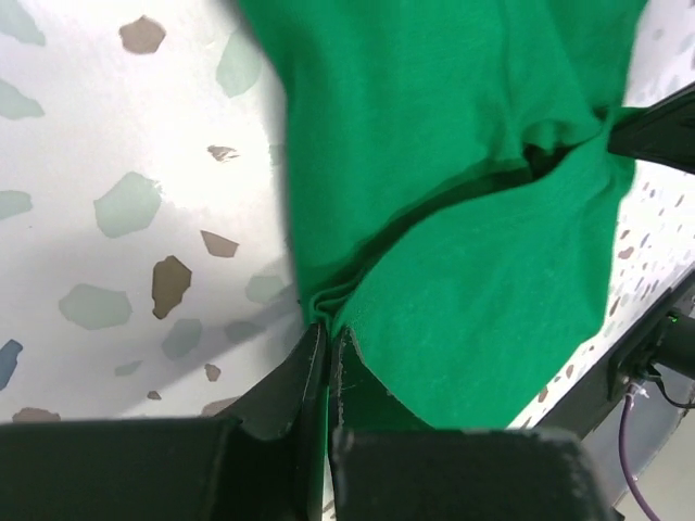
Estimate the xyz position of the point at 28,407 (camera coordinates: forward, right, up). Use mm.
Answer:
(118, -92, -41)

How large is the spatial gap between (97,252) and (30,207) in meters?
0.018

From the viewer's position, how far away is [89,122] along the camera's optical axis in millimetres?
102

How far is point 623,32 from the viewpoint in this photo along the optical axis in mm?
211

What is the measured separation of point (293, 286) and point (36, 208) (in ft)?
0.268

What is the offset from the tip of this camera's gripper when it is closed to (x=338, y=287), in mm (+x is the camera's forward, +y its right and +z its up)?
(13, 2, 16)

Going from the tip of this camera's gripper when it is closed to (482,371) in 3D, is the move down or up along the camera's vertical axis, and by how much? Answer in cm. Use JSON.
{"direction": "down", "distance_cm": 4.2}

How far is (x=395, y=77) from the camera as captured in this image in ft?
0.445

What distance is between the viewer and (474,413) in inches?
10.68

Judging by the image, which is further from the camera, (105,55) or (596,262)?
(596,262)

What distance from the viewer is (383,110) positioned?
0.139 meters

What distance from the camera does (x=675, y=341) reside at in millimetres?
451

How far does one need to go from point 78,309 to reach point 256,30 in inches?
3.59

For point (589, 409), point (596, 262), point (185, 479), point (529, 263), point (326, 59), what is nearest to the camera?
point (185, 479)

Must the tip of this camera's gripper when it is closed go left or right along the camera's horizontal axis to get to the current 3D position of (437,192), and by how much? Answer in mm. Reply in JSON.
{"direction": "right", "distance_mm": 42}

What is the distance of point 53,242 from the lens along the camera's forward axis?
10.7 cm

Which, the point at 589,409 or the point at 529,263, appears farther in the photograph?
the point at 589,409

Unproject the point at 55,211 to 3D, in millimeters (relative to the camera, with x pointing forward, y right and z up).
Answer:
(105, -75, 13)

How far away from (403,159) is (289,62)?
54 millimetres

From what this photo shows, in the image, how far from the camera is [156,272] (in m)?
0.126

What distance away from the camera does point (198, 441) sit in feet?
0.106

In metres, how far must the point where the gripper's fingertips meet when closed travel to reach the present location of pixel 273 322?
0.025

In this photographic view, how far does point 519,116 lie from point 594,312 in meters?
0.210

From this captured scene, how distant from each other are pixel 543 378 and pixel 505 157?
8.02 inches

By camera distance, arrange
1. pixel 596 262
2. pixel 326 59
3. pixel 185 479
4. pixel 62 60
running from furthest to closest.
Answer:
pixel 596 262
pixel 326 59
pixel 62 60
pixel 185 479

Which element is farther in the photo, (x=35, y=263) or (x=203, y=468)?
(x=35, y=263)

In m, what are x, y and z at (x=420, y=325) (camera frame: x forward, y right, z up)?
(0.204, 0.032, -0.029)
